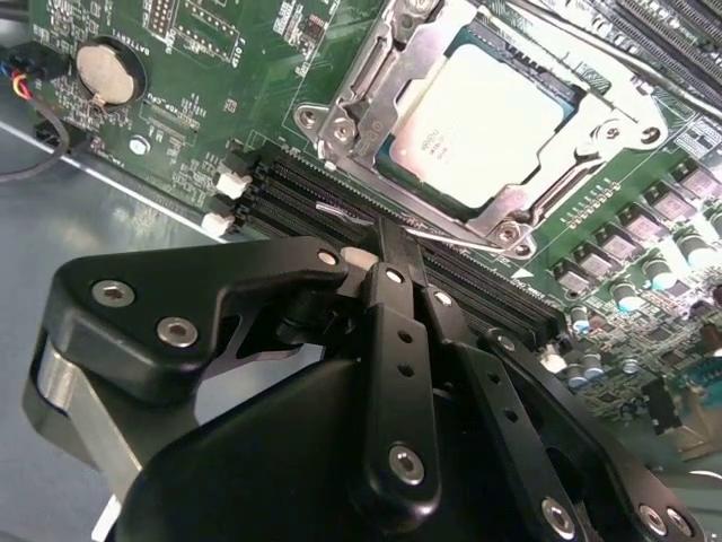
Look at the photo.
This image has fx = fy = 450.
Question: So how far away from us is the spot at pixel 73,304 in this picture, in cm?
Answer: 6.5

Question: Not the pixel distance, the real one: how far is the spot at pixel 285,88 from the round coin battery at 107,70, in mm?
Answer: 61

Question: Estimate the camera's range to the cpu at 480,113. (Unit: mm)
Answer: 136

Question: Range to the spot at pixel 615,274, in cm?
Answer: 17.4

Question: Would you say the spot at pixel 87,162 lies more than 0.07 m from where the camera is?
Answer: yep

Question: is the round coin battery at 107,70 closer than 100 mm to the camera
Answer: nope

